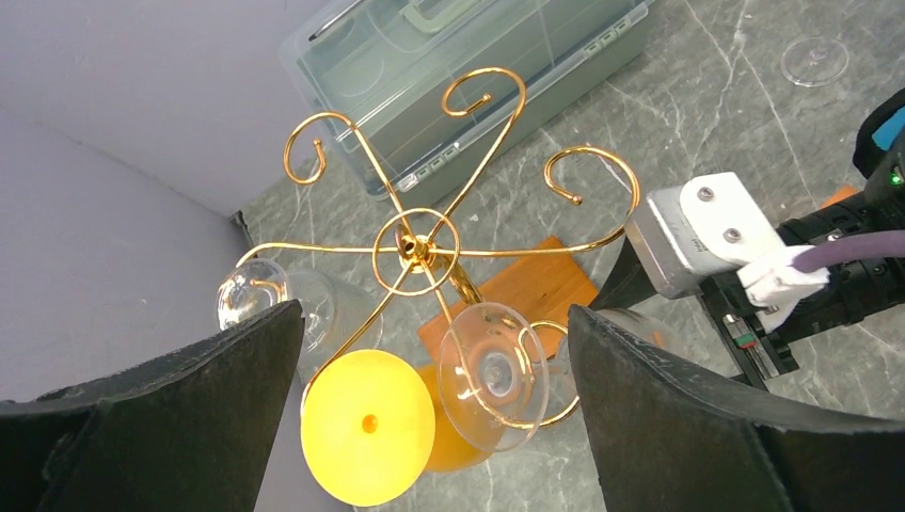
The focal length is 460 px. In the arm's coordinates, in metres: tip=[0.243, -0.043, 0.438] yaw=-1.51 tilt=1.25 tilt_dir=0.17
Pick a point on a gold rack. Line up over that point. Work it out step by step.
Gold rack: pixel (425, 258)
Spot straight below the gripper: (566, 394)
Error right in the image ≈ -0.047 m
Error up in the image ≈ 0.060 m
Image right, in the arm's axes = (cos(yaw), sin(yaw)) = (cos(-1.51), sin(-1.51)) = (0.061, -0.998)
Image up, in the arm's axes = (-sin(yaw), cos(yaw)) = (0.998, 0.061)
Move = error right × image right + error up × image up = -0.047 × (0.061, -0.998) + 0.060 × (0.998, 0.061) = (0.057, 0.051) m
New position = tip + move = (0.243, -0.043) + (0.057, 0.051) = (0.300, 0.008) m
Distance to move = √(0.057² + 0.051²) = 0.076 m
Lined up before the move (within 0.02 m)? 0.076 ≥ 0.02, so no
